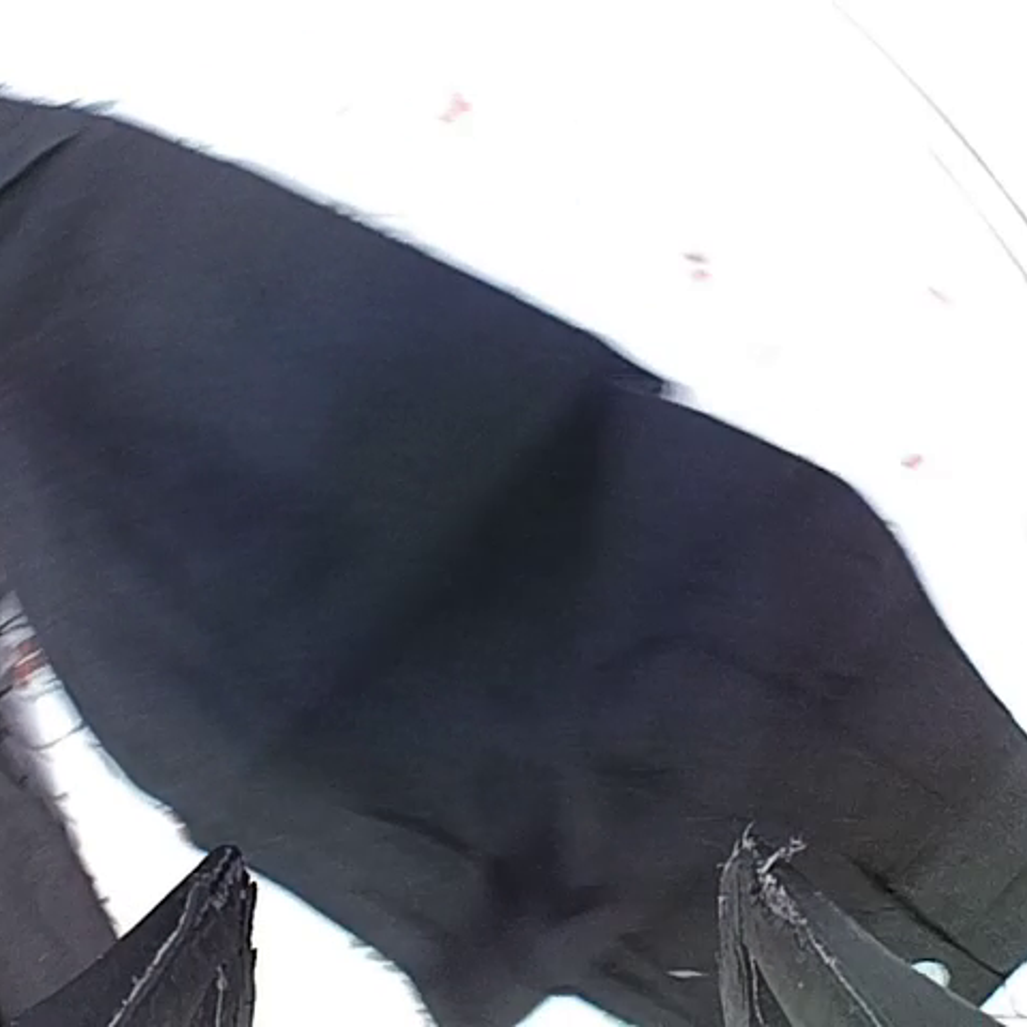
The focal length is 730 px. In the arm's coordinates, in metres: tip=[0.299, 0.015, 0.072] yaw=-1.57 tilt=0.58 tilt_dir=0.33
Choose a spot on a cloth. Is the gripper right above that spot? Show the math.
Cloth: at (456, 625)
Spot straight below the gripper: (541, 780)
Error right in the picture ≈ -0.018 m
Error up in the picture ≈ 0.035 m
Picture right, in the arm's axes = (cos(yaw), sin(yaw)) = (cos(-1.57), sin(-1.57)) = (0.001, -1.000)
Picture up, in the arm's axes = (-sin(yaw), cos(yaw)) = (1.000, 0.001)
Move = error right · picture right + error up · picture up = -0.018 · (0.001, -1.000) + 0.035 · (1.000, 0.001) = (0.035, 0.018) m
Target = tip + move = (0.299, 0.015) + (0.035, 0.018) = (0.334, 0.033) m
Length of the move = √(0.035² + 0.018²) = 0.039 m
Lined up (within 0.02 m)? 0.039 ≥ 0.02, so no
